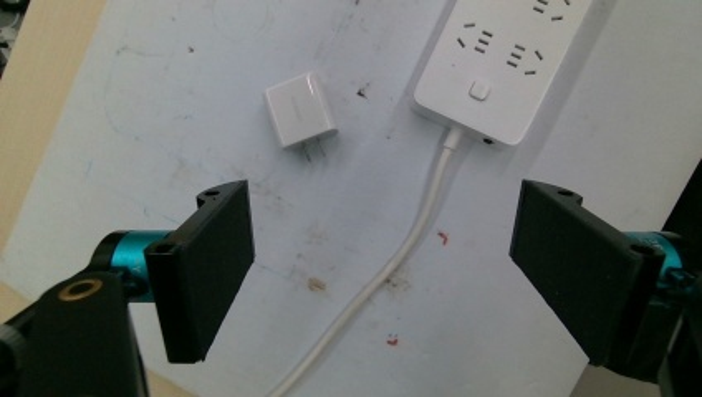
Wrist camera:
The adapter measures 4.5 cm across.
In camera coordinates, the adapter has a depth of 27.6 cm.
